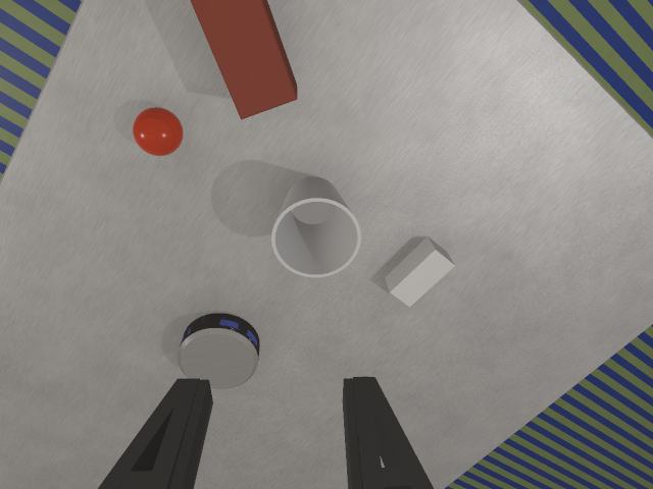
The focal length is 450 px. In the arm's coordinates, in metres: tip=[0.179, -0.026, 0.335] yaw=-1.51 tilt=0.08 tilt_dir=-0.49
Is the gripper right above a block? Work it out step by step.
Block: pixel (248, 53)
Going straight down, the gripper lands at: (289, 97)
Gap right in the image ≈ -0.028 m
Gap up in the image ≈ 0.041 m
Image right, in the arm's axes = (cos(yaw), sin(yaw)) = (cos(-1.51), sin(-1.51)) = (0.061, -0.998)
Image up, in the arm's axes = (-sin(yaw), cos(yaw)) = (0.998, 0.061)
Move = gap right · image right + gap up · image up = -0.028 · (0.061, -0.998) + 0.041 · (0.998, 0.061) = (0.039, 0.030) m
New position = tip + move = (0.179, -0.026) + (0.039, 0.030) = (0.218, 0.004) m
Length of the move = √(0.039² + 0.030²) = 0.049 m
Lined up (within 0.02 m)? 0.049 ≥ 0.02, so no
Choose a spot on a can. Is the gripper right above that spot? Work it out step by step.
Can: pixel (219, 350)
Going straight down, the gripper lands at: (289, 97)
Gap right in the image ≈ -0.079 m
Gap up in the image ≈ -0.251 m
Image right, in the arm's axes = (cos(yaw), sin(yaw)) = (cos(-1.51), sin(-1.51)) = (0.061, -0.998)
Image up, in the arm's axes = (-sin(yaw), cos(yaw)) = (0.998, 0.061)
Move = gap right · image right + gap up · image up = -0.079 · (0.061, -0.998) + (-0.251) · (0.998, 0.061) = (-0.255, 0.064) m
New position = tip + move = (0.179, -0.026) + (-0.255, 0.064) = (-0.076, 0.038) m
Length of the move = √((-0.255)² + 0.064²) = 0.263 m
Lined up (within 0.02 m)? 0.263 ≥ 0.02, so no
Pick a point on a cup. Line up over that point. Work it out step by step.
Cup: pixel (315, 230)
Going straight down, the gripper lands at: (289, 97)
Gap right in the image ≈ 0.022 m
Gap up in the image ≈ -0.122 m
Image right, in the arm's axes = (cos(yaw), sin(yaw)) = (cos(-1.51), sin(-1.51)) = (0.061, -0.998)
Image up, in the arm's axes = (-sin(yaw), cos(yaw)) = (0.998, 0.061)
Move = gap right · image right + gap up · image up = 0.022 · (0.061, -0.998) + (-0.122) · (0.998, 0.061) = (-0.120, -0.029) m
New position = tip + move = (0.179, -0.026) + (-0.120, -0.029) = (0.059, -0.055) m
Length of the move = √((-0.120)² + (-0.029)²) = 0.123 m
Already lined up (within 0.02 m)? 0.123 ≥ 0.02, so no
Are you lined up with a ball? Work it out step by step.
Ball: pixel (157, 131)
Going straight down, the gripper lands at: (289, 97)
Gap right in the image ≈ -0.105 m
Gap up in the image ≈ -0.021 m
Image right, in the arm's axes = (cos(yaw), sin(yaw)) = (cos(-1.51), sin(-1.51)) = (0.061, -0.998)
Image up, in the arm's axes = (-sin(yaw), cos(yaw)) = (0.998, 0.061)
Move = gap right · image right + gap up · image up = -0.105 · (0.061, -0.998) + (-0.021) · (0.998, 0.061) = (-0.027, 0.104) m
New position = tip + move = (0.179, -0.026) + (-0.027, 0.104) = (0.152, 0.078) m
Length of the move = √((-0.027)² + 0.104²) = 0.107 m
Lined up (within 0.02 m)? 0.107 ≥ 0.02, so no
